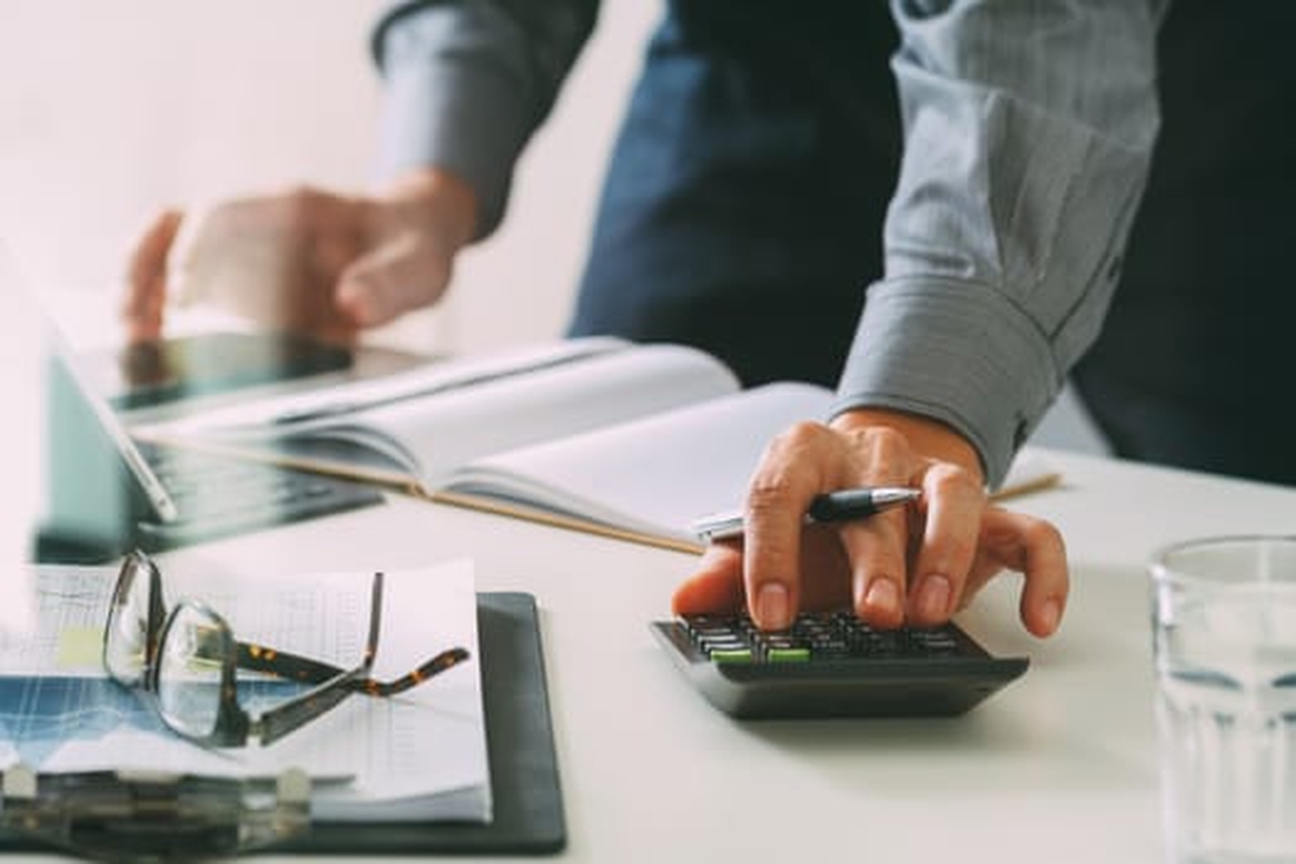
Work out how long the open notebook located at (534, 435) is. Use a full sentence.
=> Measured along its longest side, the open notebook located at (534, 435) is about 425 millimetres.
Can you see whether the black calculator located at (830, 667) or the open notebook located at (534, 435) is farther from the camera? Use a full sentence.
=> Between the black calculator located at (830, 667) and the open notebook located at (534, 435), the more distant from the lens is the open notebook.
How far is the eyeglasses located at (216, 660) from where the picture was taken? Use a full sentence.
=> The picture puts the eyeglasses located at (216, 660) at a depth of 866 millimetres.
